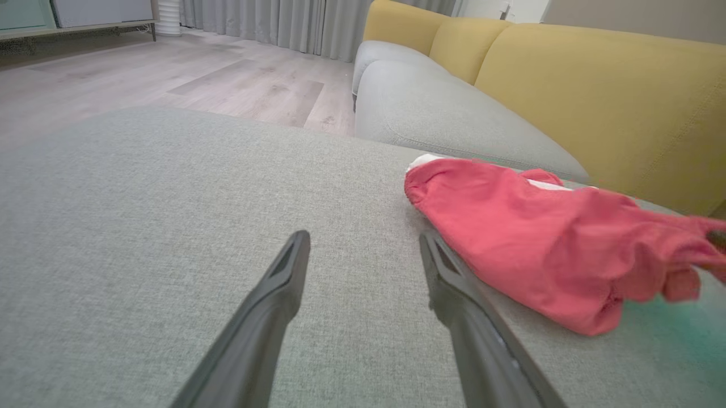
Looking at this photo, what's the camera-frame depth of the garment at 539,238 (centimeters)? Somewhere near 19.2 centimeters.
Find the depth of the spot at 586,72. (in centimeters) Depth: 79.8 centimeters.
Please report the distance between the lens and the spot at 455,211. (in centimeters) The depth is 22.9 centimeters.
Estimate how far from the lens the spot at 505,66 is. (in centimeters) I'd say 125.0 centimeters.
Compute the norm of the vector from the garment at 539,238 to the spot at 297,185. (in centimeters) ~20.6 centimeters
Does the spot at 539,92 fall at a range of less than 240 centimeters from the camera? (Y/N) Y
